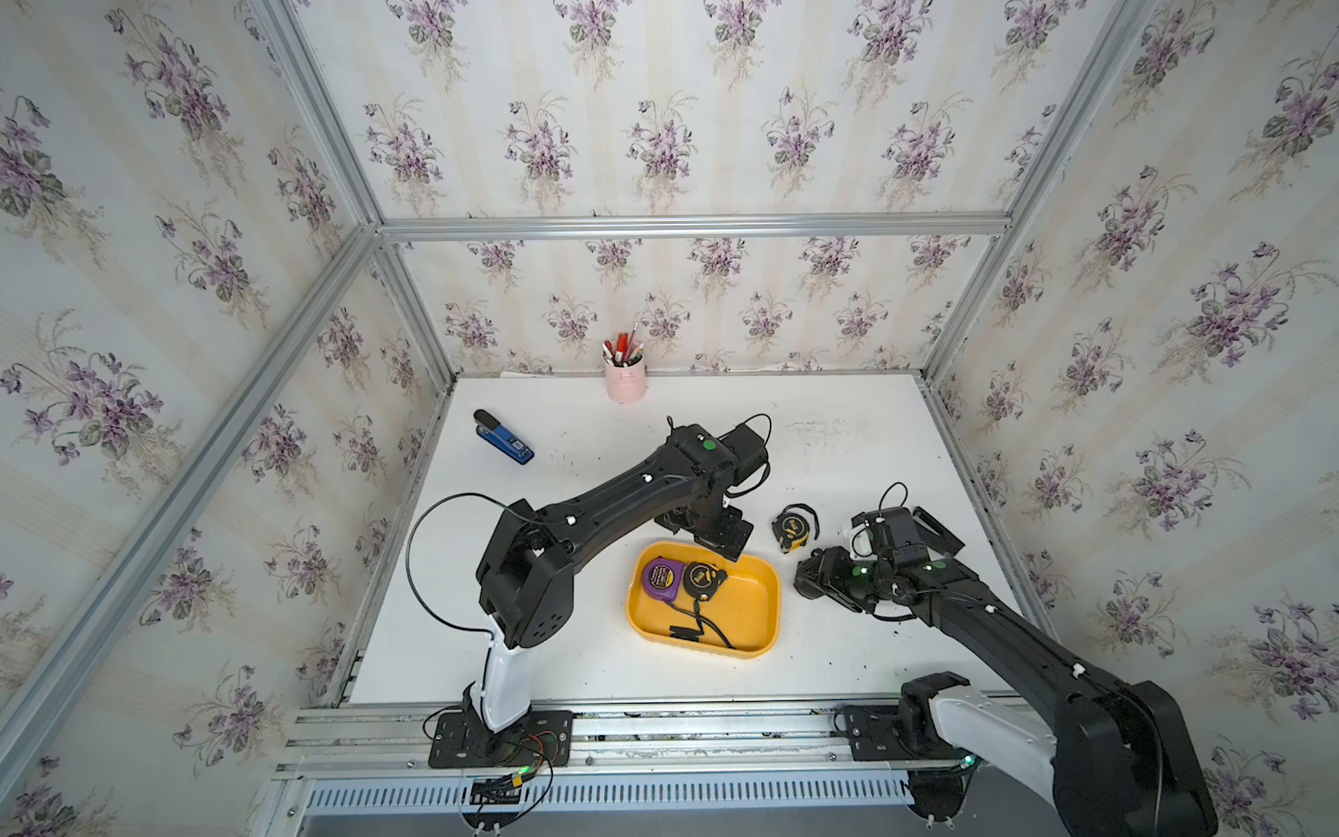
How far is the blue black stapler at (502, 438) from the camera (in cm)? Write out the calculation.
Real span ≈ 16.0 cm
Edges: (473, 416), (532, 461)
Apparent span = √((532 - 473)² + (461 - 416)²) = 74 px
Focal length ≈ 510 px
Depth = focal length · real span / apparent span = 510 · 16.0 / 74 = 110.3 cm
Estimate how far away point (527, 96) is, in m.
0.821
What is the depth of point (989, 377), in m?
1.072
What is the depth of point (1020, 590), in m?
0.930
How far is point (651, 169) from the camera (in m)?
0.915
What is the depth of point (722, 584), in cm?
88.8
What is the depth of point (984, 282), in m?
1.055
